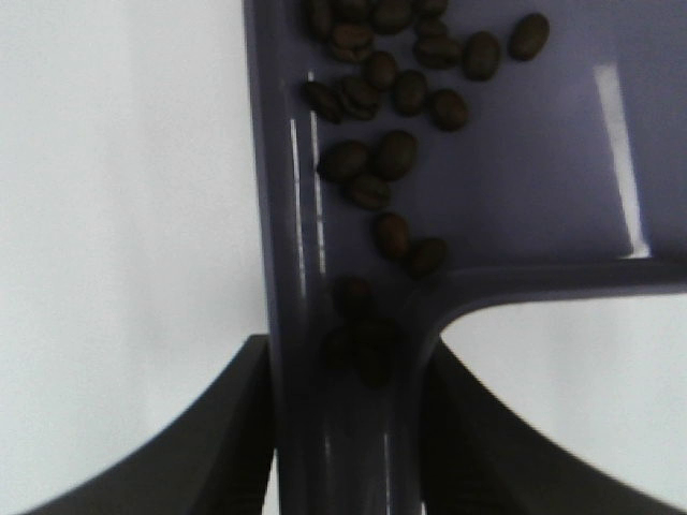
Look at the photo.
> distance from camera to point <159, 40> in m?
0.184 m
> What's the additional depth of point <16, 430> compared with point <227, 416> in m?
0.107 m
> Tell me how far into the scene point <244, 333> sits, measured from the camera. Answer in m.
0.192 m
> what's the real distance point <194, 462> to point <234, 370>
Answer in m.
0.028 m
